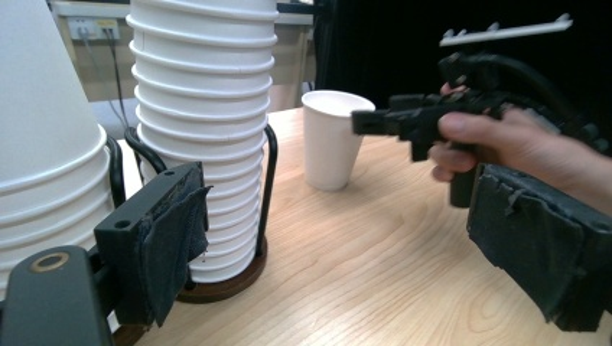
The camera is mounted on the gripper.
[request] which one closer to camera, pixel [403, 277] or the cup @ [332, 140]?
Options: the cup @ [332, 140] | pixel [403, 277]
[reply] pixel [403, 277]
[request] How far from the camera would you say pixel [368, 15] is?
Options: 15.2 centimeters | 31.5 centimeters | 65.2 centimeters | 135.2 centimeters
[reply] 135.2 centimeters
[request] dist the cup @ [332, 140] to pixel [495, 278]?
Options: 33.2 centimeters | 21.8 centimeters
[reply] 21.8 centimeters
[request] How far does pixel [286, 218] sit from pixel [136, 176]?
Options: 5.1 centimeters | 10.1 centimeters | 19.8 centimeters | 39.1 centimeters
[reply] 19.8 centimeters
[request] Find which of pixel [504, 18] and pixel [286, 218] lies farther from the camera.
Options: pixel [286, 218] | pixel [504, 18]
[reply] pixel [504, 18]
[request] Hey, which is nearer the camera, pixel [136, 176] or pixel [341, 39]?
Options: pixel [136, 176] | pixel [341, 39]
[reply] pixel [136, 176]
